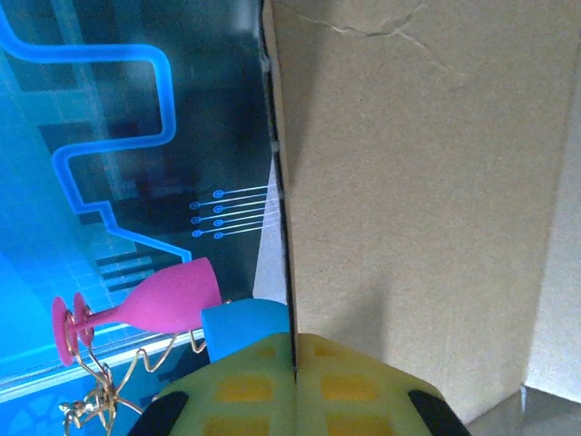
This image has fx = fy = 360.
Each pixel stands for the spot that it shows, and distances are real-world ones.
**The spot at (129, 314) and the spot at (130, 387): distance? A rough figure will do.**
Close to 491mm.

**What's the 3D distance the spot at (163, 14) to the spot at (59, 133)? A rough figure will do.**
The distance is about 184mm.

**The spot at (253, 367): more than 200mm from the lens or not? True or false?**
false

**How far away from the viewer does the spot at (163, 14) sit? A rough figure will do.**
Close to 358mm.

**What is the depth value of the spot at (59, 133)? A rough figure will do.**
The camera is 409mm from the spot at (59, 133).

**How far from the camera would you say the spot at (129, 314) is? A rough figure will do.**
It's about 397mm away.

